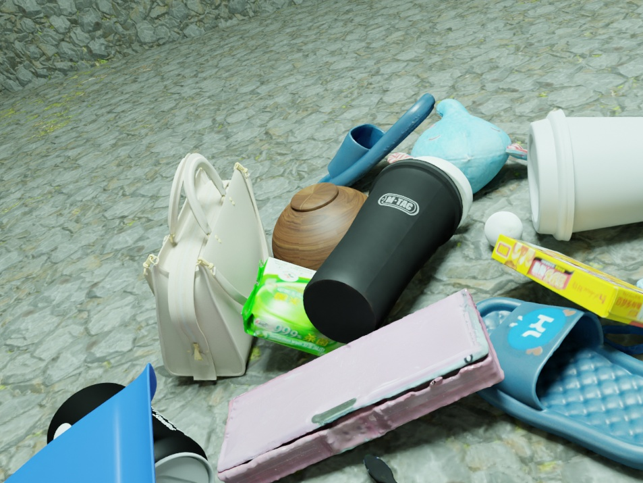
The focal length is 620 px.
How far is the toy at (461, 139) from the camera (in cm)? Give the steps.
Opposite edges: (435, 106), (525, 160)
Actual size parallel to the image plane ≈ 13.6 cm
Size in pixels = sqrt((525 - 435)^2 + (160 - 106)^2) = 105 px
Distance = focal length * actual size / size in pixels = 620 * 13.6 / 105 = 80.3 cm
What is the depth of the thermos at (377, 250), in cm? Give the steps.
Opposite edges: (445, 160), (324, 335)
Actual size parallel to the image plane ≈ 21.0 cm
Size in pixels = sqrt((445 - 324)^2 + (335 - 160)^2) = 213 px
Distance = focal length * actual size / size in pixels = 620 * 21.0 / 213 = 61.1 cm
